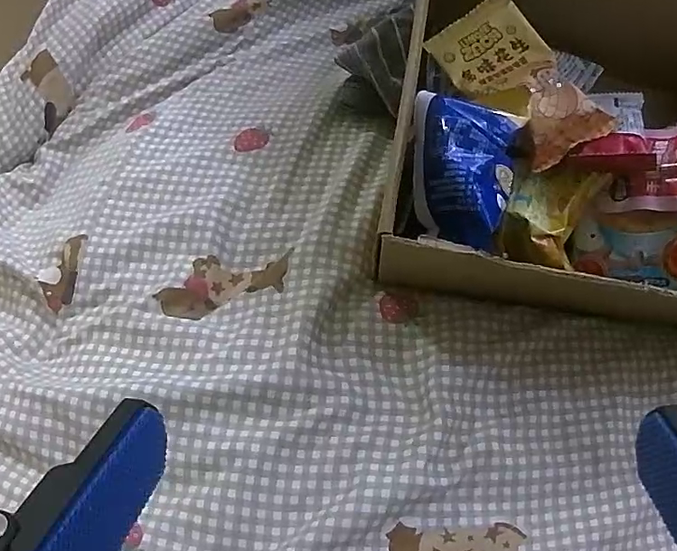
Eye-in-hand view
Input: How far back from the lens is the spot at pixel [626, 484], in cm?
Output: I'd say 23.7 cm.
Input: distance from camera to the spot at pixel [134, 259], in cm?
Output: Roughly 30.7 cm from the viewpoint.
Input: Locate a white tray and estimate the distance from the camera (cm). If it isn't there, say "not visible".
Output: not visible
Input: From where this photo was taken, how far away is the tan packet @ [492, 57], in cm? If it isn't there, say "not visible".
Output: 28.8 cm, roughly.
